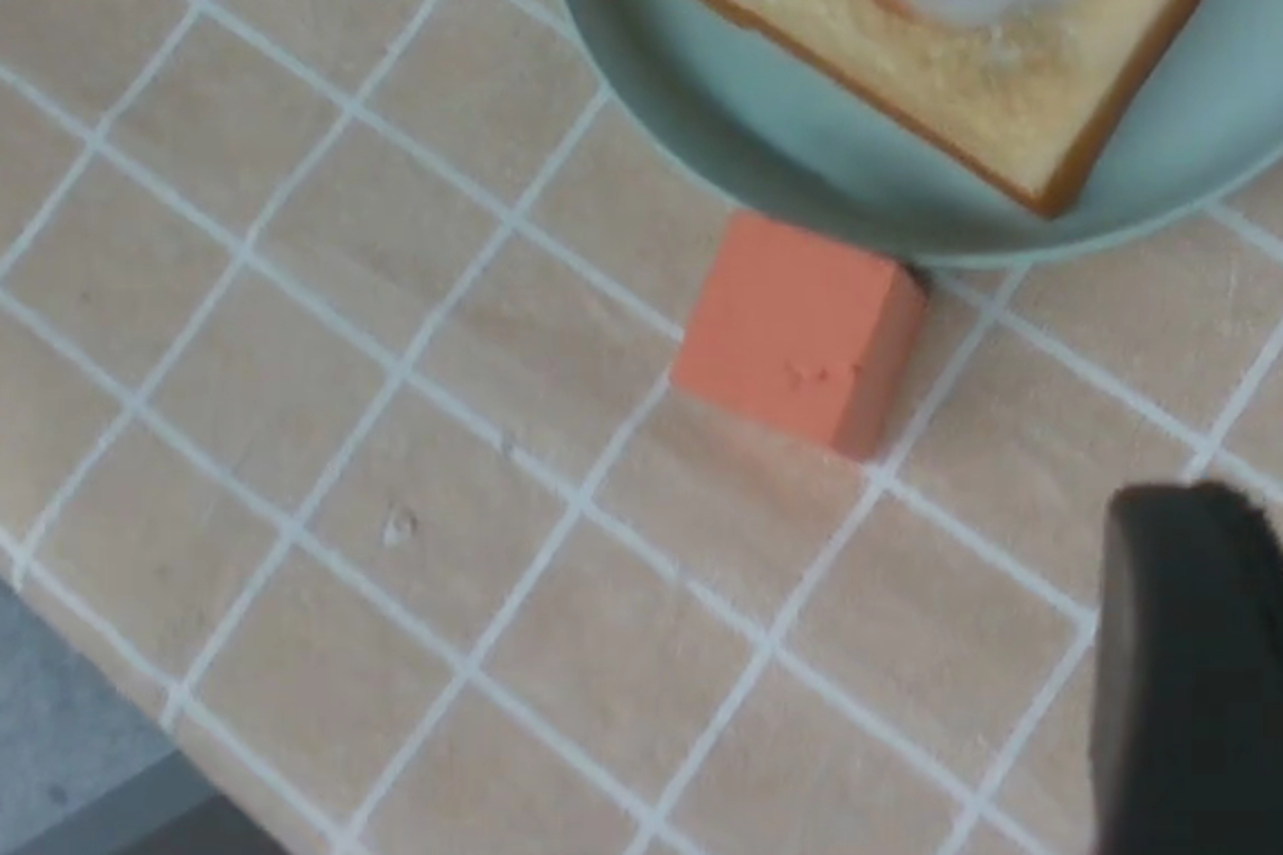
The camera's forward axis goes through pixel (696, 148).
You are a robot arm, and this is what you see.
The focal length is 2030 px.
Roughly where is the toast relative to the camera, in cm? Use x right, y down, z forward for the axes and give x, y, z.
(6.0, -1.1, 39.6)
